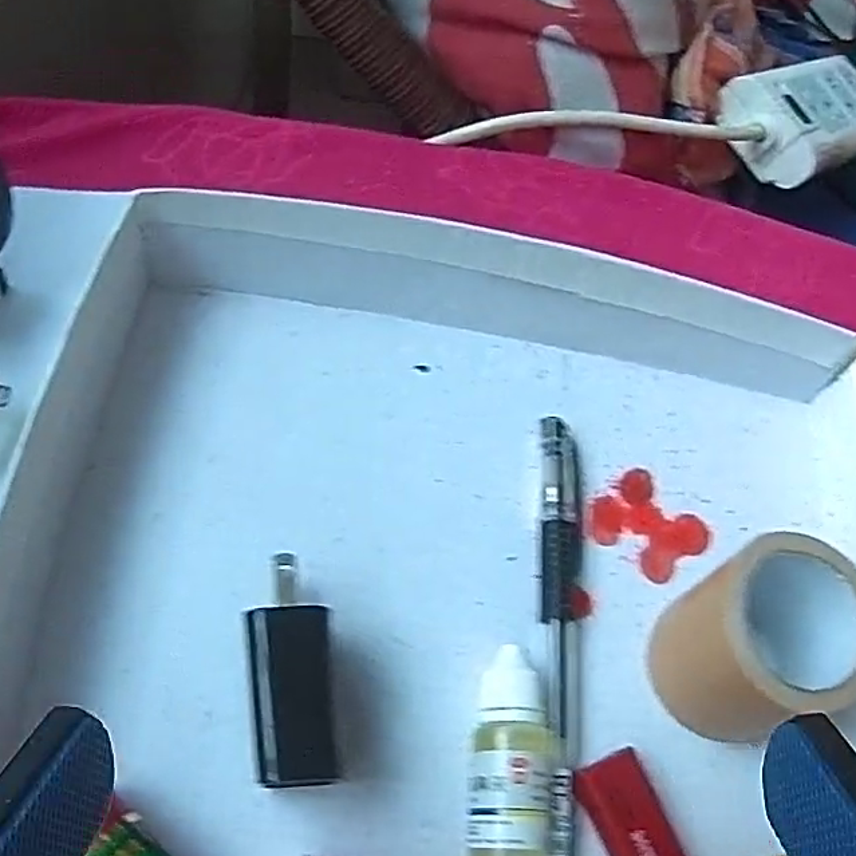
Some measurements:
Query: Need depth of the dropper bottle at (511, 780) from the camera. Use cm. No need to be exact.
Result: 20 cm.
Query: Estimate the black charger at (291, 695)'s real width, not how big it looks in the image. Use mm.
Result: 20 mm.
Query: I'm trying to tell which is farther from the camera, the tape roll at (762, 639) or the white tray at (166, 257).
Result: The white tray.
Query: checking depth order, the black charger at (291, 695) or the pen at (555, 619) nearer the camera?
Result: The black charger.
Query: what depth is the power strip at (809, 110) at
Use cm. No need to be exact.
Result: 32 cm.
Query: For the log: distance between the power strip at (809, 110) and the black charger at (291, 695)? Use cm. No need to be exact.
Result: 34 cm.
